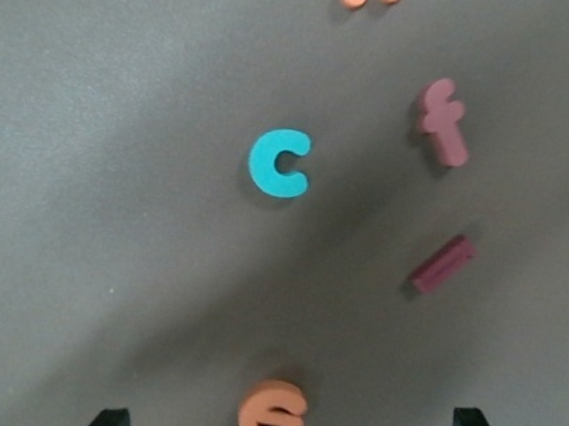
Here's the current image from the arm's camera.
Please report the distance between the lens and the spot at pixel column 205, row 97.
Approximately 195 millimetres
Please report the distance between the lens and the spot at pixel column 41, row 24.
Approximately 184 millimetres
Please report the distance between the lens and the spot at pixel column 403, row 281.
Approximately 216 millimetres
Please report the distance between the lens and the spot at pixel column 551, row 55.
Approximately 211 millimetres
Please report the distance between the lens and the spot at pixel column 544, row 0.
Approximately 207 millimetres
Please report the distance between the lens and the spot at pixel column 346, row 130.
Approximately 204 millimetres
